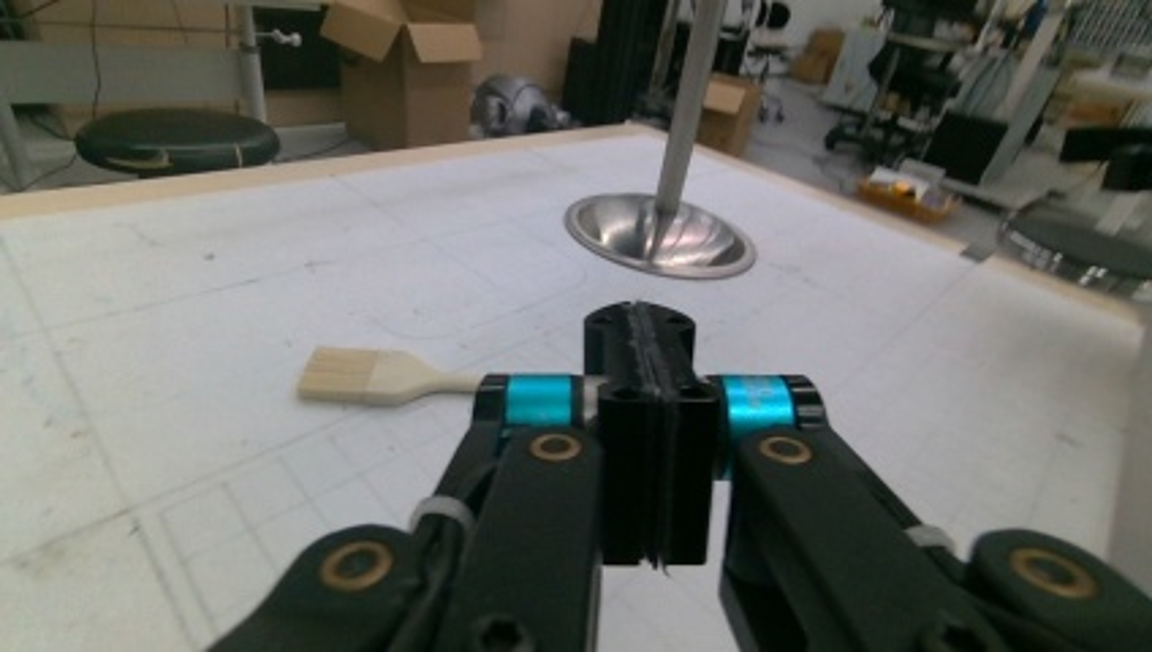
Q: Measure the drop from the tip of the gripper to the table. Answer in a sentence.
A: The fingertips are 11.0cm off the table.
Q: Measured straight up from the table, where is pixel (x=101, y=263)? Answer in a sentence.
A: Measured up from the table, pixel (x=101, y=263) is at 0.0cm.
